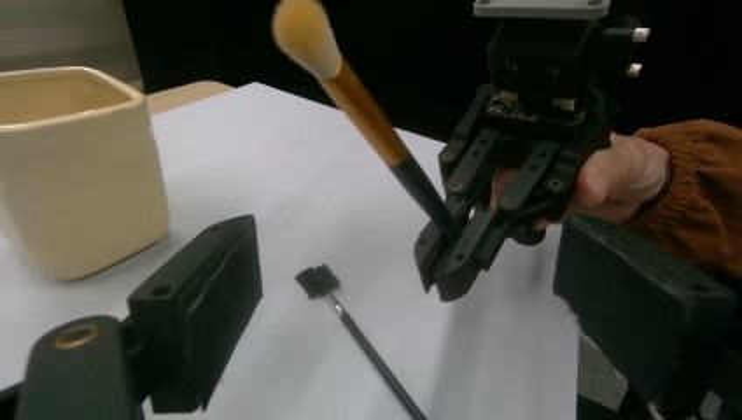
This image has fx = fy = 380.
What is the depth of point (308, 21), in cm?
6.4
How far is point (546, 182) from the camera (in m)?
0.168
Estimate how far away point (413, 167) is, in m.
0.107
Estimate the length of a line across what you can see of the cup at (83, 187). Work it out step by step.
True size ≈ 13.7 cm
Edges: (83, 275), (84, 69)
Size in pixels = √((84 - 83)² + (275 - 69)²) = 206 px
